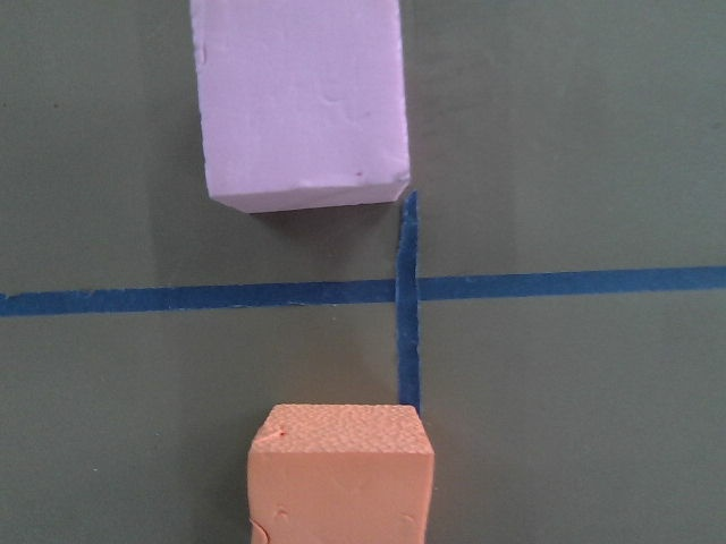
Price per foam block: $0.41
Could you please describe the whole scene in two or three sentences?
A light purple block and an orange block rest on a plain grey surface, both partly cut off by the edges of the photo. Blue strips that look like tape cross each other on the surface between them.

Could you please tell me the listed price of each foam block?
Each foam block is listed at $0.41.

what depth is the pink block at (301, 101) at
15.9cm

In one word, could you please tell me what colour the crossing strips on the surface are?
Blue

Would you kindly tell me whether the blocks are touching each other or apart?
The blocks are apart.

